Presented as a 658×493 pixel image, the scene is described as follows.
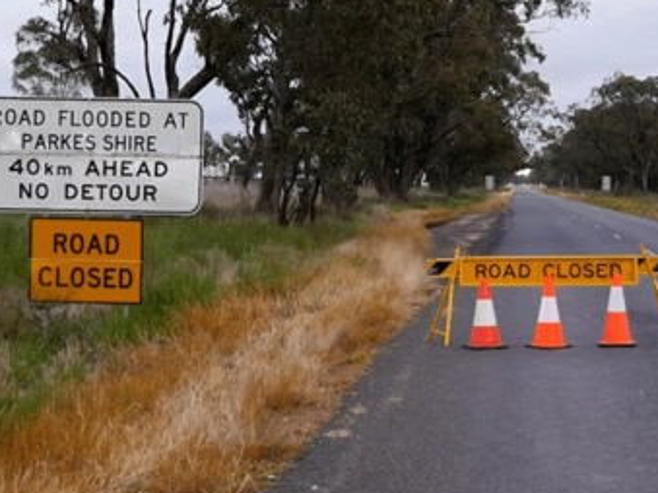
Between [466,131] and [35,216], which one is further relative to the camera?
[466,131]

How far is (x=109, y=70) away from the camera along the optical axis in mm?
31377

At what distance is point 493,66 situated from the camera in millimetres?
41416

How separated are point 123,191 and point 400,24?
16193 mm

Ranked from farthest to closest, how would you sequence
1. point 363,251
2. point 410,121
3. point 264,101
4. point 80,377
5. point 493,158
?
point 493,158 > point 410,121 > point 264,101 > point 363,251 > point 80,377

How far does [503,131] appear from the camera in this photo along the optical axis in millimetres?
63742

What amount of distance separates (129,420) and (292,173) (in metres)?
21.6

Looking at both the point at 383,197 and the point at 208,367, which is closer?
the point at 208,367

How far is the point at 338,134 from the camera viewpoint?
83.3 feet

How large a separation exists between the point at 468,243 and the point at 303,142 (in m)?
8.41

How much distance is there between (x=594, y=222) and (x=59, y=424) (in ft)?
146

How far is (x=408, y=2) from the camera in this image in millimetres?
24944

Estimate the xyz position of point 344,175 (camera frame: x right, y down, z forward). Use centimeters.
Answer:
(46, -207, 3477)

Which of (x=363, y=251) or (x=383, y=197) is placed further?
(x=383, y=197)

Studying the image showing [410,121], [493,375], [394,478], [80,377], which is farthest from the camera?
[410,121]

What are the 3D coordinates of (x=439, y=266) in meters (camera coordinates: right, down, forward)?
(1.29, 0.24, 13.88)

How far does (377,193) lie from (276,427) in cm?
5681

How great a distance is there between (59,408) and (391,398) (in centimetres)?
288

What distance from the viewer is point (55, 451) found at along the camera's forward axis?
6.64 m

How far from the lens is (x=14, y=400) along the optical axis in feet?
25.7

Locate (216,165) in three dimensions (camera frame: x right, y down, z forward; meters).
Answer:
(-4.37, -3.13, 46.41)

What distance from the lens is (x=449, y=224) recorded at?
1950 inches

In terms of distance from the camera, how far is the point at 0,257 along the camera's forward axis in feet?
52.7
